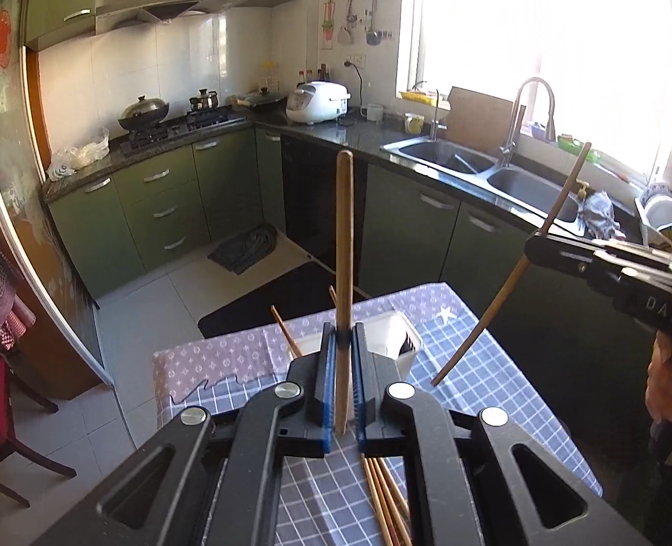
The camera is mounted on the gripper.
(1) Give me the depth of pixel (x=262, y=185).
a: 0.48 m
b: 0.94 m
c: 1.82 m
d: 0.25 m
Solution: c: 1.82 m
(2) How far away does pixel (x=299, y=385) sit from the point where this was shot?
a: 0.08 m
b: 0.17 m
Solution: a: 0.08 m
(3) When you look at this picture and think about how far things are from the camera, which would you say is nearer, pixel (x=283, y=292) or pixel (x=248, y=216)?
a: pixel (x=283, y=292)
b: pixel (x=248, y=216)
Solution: a: pixel (x=283, y=292)
